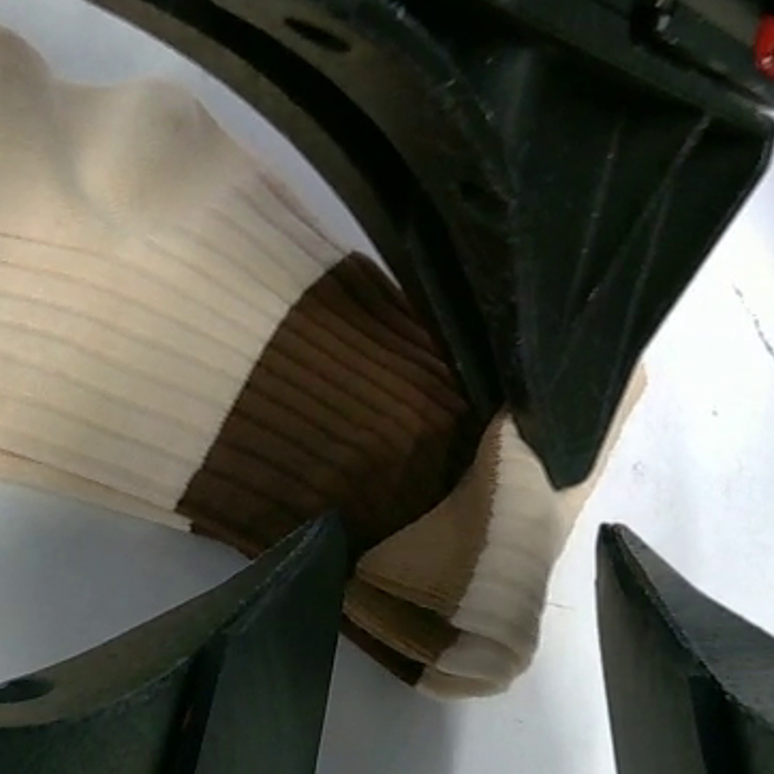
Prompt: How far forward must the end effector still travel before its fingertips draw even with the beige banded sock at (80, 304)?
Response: approximately 4.2 cm

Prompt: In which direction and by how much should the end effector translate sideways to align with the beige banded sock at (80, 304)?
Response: left 7.7 cm

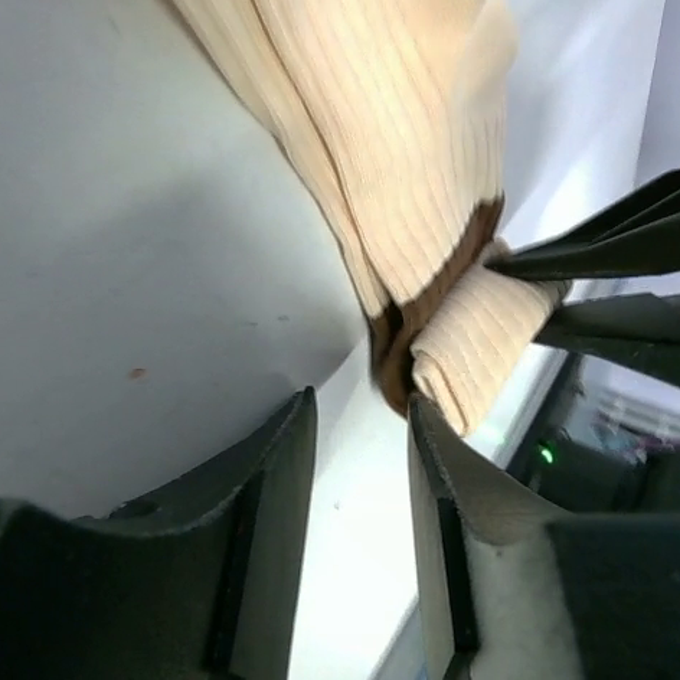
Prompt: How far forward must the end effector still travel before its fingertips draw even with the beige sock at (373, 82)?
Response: approximately 4.5 cm

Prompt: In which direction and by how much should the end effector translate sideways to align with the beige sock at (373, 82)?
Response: right 0.3 cm

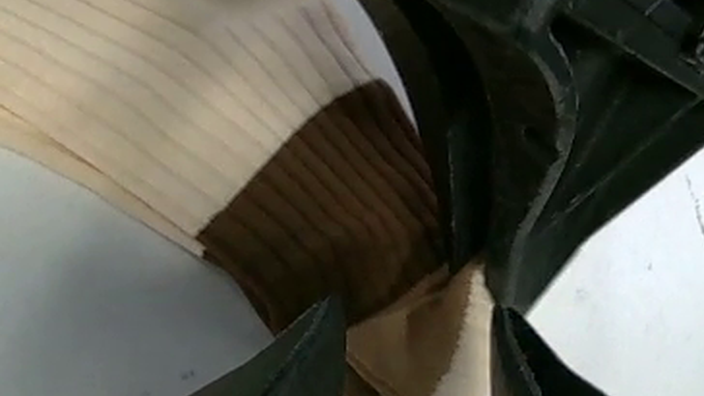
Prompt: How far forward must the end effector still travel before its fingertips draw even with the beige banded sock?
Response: approximately 6.7 cm

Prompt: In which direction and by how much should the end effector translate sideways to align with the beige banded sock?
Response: left 6.8 cm

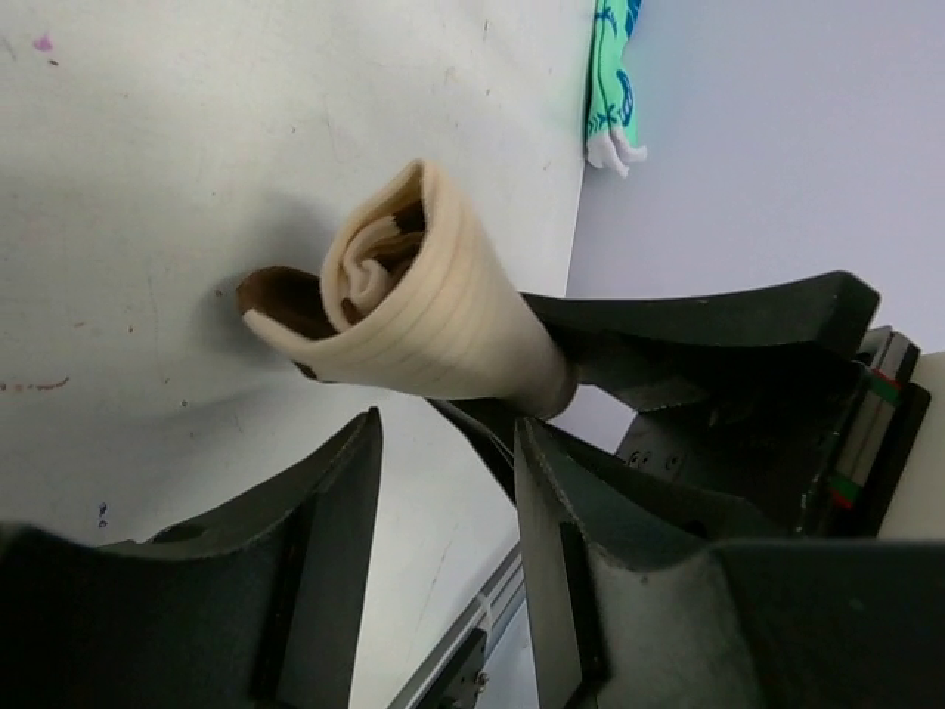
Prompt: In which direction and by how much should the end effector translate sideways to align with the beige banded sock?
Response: left 0.7 cm

